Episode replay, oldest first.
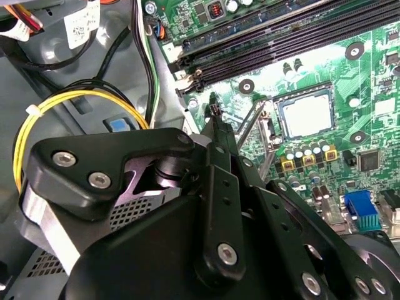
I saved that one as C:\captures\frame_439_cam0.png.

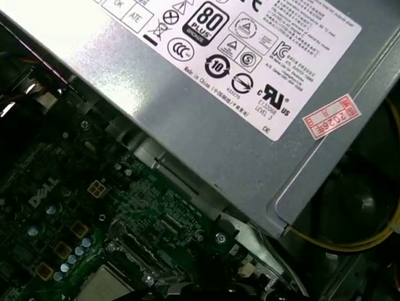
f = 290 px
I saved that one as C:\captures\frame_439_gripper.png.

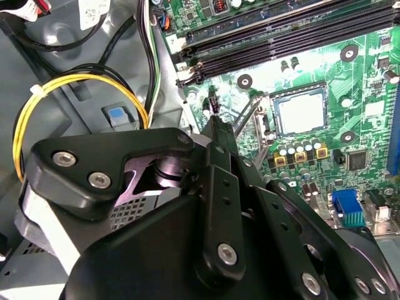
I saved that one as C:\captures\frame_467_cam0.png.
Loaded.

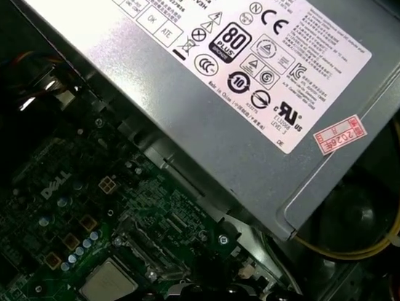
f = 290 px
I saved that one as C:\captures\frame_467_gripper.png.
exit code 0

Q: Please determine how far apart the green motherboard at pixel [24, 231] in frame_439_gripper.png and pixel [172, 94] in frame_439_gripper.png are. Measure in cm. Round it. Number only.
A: 19
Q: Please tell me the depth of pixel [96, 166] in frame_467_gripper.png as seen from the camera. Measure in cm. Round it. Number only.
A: 22
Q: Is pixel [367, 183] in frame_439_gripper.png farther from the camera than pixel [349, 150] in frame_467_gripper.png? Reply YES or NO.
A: YES
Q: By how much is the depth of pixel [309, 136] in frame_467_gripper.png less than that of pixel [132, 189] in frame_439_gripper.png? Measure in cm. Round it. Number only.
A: 13
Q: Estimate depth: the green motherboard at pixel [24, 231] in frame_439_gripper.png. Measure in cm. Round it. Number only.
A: 20
